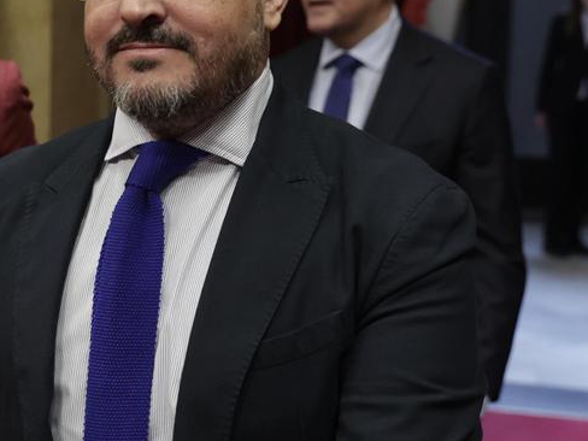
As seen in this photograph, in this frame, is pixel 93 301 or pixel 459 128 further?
pixel 459 128

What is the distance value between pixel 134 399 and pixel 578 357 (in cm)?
533

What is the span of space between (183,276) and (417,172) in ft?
0.91

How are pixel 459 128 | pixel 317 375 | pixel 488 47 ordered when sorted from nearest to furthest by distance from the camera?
pixel 317 375
pixel 459 128
pixel 488 47

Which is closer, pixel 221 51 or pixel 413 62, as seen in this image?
pixel 221 51

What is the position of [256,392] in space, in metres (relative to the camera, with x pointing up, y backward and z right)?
(-0.18, -1.41, -0.04)

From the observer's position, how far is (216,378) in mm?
1402

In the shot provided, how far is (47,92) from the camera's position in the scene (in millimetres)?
3847

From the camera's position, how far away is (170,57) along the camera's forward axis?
4.75ft

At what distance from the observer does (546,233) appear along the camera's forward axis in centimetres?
932

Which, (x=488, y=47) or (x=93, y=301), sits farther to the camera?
(x=488, y=47)

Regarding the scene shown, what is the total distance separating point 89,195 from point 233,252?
9.1 inches

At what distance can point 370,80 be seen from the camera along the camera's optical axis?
3.48 metres

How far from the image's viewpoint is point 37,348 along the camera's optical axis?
4.89ft

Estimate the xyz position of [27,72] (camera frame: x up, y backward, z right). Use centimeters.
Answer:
(43, -384, -77)

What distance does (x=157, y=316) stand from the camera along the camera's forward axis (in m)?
1.47

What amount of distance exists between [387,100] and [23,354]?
196 cm

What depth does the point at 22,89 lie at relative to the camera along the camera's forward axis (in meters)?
2.38

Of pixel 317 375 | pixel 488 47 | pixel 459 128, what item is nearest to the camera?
pixel 317 375

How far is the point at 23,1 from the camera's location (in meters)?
3.81

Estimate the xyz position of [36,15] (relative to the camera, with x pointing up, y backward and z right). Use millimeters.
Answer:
(588, -3799, -733)

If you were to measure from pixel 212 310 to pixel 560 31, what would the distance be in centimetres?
809

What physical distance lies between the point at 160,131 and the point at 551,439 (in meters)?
3.95
